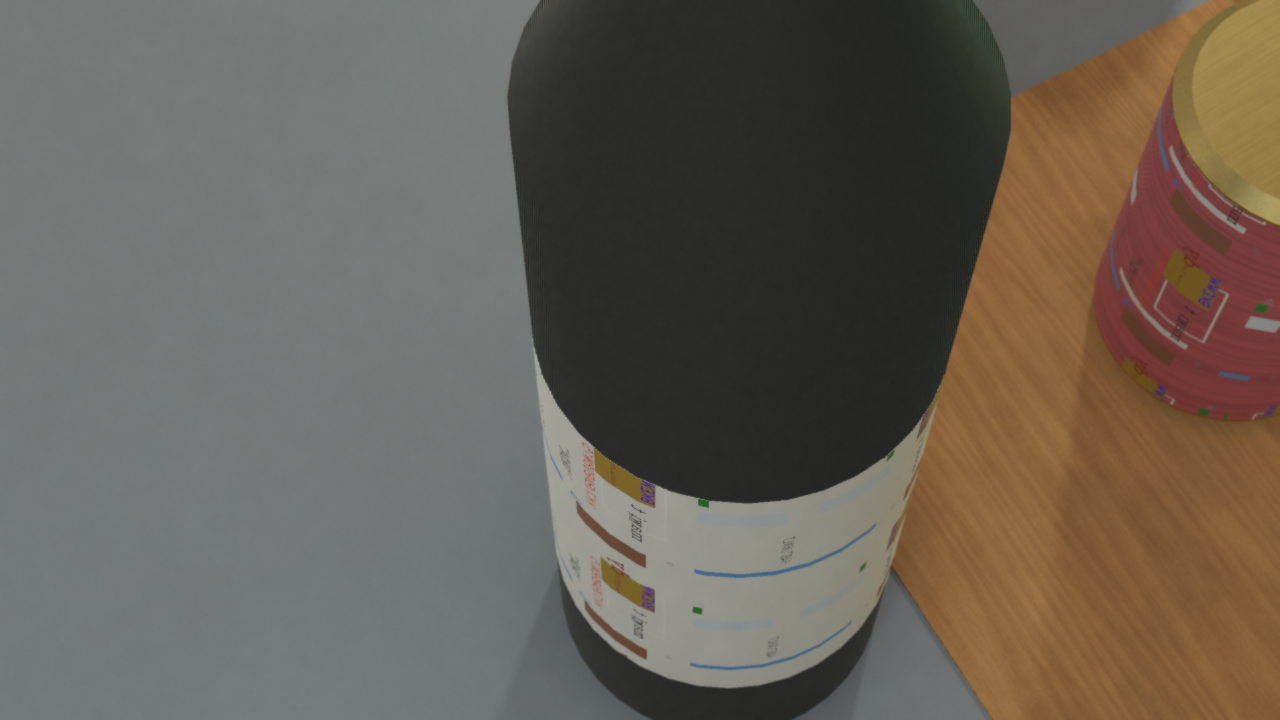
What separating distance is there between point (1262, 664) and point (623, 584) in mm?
194

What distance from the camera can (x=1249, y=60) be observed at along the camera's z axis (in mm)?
506

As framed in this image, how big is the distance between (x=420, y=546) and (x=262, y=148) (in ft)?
0.47

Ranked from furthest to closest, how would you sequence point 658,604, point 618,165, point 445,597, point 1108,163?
point 1108,163 → point 445,597 → point 658,604 → point 618,165

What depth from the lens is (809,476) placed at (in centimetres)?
39.5

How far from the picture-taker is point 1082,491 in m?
0.57

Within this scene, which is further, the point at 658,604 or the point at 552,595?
the point at 552,595

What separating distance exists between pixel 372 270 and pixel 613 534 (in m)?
0.19

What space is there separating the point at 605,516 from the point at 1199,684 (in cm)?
20.0

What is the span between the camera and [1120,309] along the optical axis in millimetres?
570

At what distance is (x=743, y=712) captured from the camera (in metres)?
0.52

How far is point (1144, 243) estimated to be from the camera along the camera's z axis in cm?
54.0

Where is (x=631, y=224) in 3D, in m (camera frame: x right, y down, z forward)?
(-0.001, -0.022, 0.331)

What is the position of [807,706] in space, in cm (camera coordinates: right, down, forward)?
(4.4, 9.2, 53.8)

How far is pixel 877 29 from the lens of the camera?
0.31m

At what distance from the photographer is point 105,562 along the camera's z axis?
0.56 metres

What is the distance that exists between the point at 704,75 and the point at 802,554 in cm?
15.0

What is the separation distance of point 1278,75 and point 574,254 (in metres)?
0.24

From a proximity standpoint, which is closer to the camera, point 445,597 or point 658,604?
point 658,604

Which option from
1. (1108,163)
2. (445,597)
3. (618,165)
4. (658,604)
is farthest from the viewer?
(1108,163)

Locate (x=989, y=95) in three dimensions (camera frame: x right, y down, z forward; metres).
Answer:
(0.059, -0.045, 0.342)

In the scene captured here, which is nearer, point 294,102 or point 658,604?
point 658,604

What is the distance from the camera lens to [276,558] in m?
0.56
